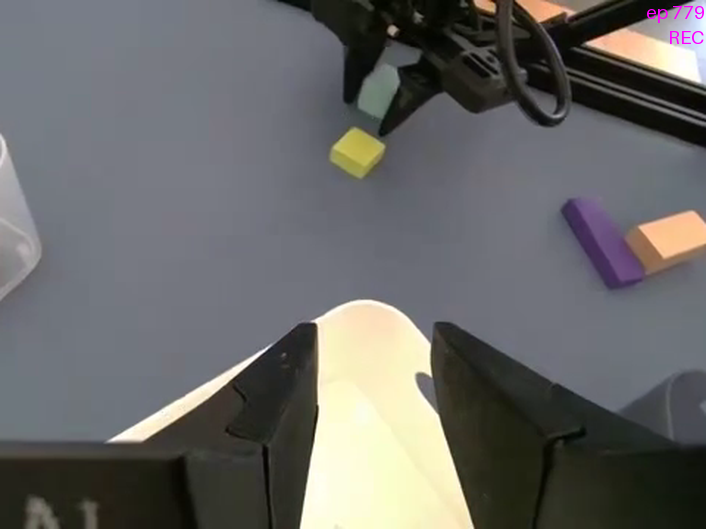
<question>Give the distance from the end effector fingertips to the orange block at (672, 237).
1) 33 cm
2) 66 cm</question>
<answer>1</answer>
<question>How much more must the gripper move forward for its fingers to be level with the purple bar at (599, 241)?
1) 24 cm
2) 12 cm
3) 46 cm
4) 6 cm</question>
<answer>1</answer>
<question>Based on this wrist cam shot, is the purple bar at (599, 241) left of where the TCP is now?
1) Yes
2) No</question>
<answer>2</answer>
